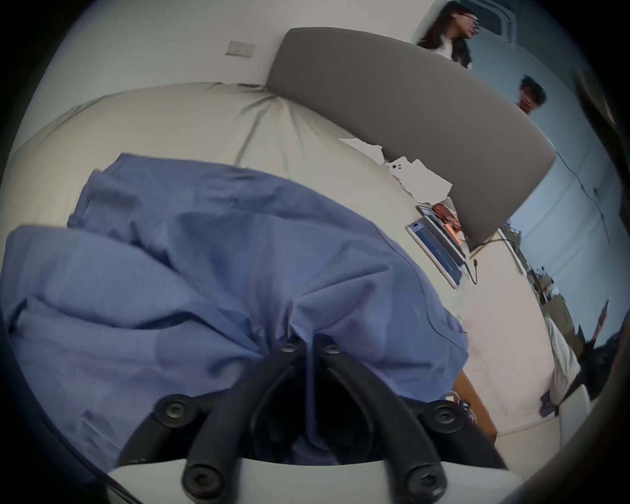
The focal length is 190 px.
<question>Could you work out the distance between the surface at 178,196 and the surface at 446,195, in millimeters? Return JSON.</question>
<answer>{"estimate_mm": 675}</answer>
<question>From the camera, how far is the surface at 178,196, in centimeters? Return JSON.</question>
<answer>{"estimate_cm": 15.5}</answer>
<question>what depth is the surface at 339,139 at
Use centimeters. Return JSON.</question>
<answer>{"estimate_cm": 54.8}</answer>
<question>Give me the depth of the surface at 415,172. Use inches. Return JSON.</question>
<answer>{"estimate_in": 20.5}</answer>
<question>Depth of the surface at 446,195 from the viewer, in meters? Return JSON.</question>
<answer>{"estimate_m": 0.495}</answer>
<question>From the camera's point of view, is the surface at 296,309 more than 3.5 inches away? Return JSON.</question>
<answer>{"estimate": true}</answer>
